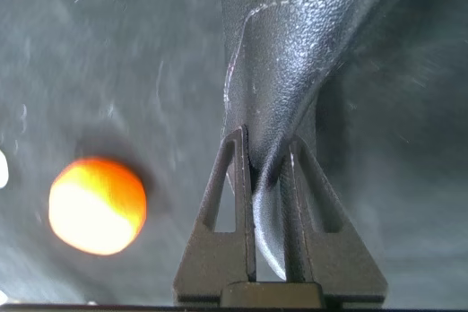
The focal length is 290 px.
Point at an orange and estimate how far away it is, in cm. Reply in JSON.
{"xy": [97, 198], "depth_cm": 22.0}
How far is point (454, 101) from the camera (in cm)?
15.2
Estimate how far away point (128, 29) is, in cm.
16.5
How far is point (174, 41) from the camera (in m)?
0.164
